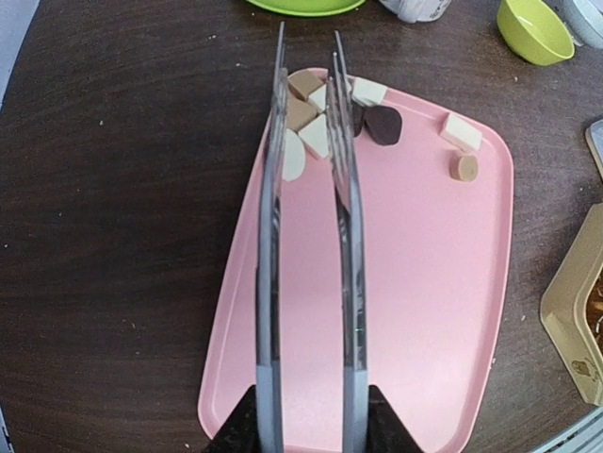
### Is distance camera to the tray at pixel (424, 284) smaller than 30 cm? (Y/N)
Y

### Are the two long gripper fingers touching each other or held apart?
held apart

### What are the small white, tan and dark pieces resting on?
They are resting on a flat pink board or tray.

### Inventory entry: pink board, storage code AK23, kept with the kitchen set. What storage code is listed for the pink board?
AK23

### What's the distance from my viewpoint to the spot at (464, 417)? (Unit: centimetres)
21.8 cm

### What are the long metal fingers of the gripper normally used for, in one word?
Grasping

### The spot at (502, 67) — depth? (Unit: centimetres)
28.7 cm

